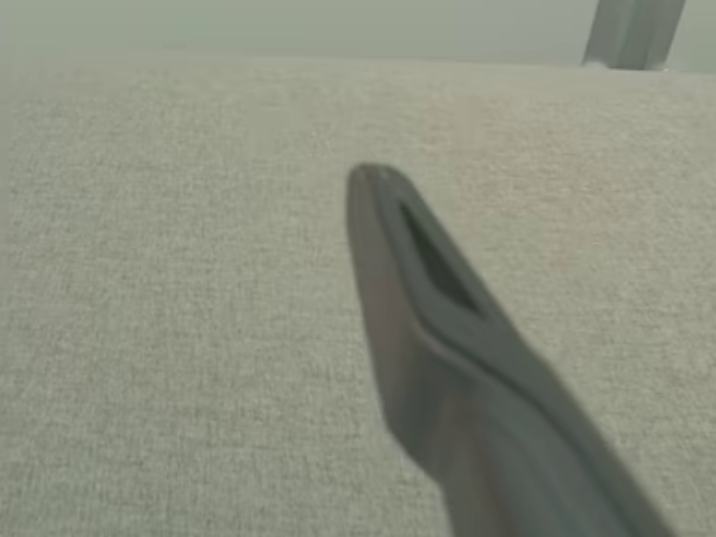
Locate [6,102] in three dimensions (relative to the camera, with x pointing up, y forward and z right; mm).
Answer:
(80, 417, -171)

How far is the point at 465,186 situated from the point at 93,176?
0.156m

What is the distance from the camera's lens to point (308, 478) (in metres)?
0.271

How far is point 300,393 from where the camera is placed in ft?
0.967

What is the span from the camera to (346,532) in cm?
26.2

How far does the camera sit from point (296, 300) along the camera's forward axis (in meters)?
0.326

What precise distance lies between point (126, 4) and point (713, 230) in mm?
541

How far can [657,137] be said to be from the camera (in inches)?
18.00

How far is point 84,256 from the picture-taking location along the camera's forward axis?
1.079 ft

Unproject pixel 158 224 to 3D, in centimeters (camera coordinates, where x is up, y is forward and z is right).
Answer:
(1.6, 35.1, -7.7)

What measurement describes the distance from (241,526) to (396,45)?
24.90 inches

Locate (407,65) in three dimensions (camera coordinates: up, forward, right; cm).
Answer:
(11.2, 51.2, 2.8)

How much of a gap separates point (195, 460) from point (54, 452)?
0.041 meters

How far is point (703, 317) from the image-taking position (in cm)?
35.0

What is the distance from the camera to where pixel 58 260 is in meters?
0.327

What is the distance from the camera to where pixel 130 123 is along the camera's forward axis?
41.2cm
